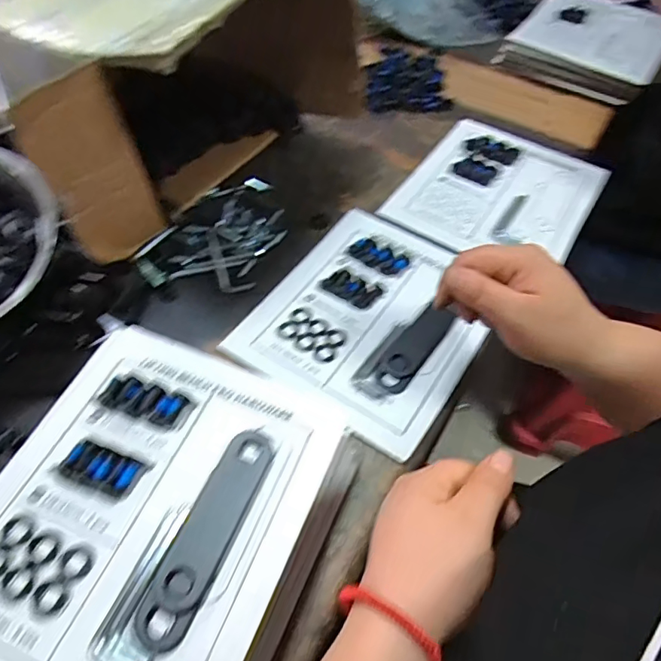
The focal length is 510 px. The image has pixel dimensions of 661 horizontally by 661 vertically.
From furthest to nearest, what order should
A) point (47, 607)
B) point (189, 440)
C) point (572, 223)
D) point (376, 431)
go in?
point (572, 223)
point (376, 431)
point (189, 440)
point (47, 607)

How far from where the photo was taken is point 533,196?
1.921ft

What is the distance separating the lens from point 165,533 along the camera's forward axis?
309mm

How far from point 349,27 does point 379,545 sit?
49.0 centimetres

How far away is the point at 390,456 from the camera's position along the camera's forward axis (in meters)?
0.401

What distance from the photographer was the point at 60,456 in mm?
337

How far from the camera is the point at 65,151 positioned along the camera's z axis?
407mm

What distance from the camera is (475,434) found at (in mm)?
1215

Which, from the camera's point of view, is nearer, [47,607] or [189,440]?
[47,607]

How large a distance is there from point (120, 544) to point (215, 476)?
0.066 metres

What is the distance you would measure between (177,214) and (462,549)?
1.317 ft

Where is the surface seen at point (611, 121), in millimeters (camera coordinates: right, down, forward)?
(395, -293, 719)

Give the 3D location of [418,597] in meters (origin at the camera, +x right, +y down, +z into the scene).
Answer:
(0.039, 0.117, 0.225)

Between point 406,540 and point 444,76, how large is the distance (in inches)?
27.40

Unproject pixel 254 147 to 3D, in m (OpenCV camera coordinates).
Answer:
(-0.089, -0.215, 0.601)

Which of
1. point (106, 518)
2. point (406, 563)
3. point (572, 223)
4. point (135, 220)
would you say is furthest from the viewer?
point (572, 223)

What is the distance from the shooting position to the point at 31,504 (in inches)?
12.54

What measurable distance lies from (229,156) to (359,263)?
0.728 ft

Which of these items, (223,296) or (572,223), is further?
(572,223)

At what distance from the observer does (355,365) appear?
0.449m

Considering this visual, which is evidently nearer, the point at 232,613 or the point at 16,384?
the point at 232,613

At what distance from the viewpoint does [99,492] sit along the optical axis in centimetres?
32.3

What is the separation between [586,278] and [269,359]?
0.557m
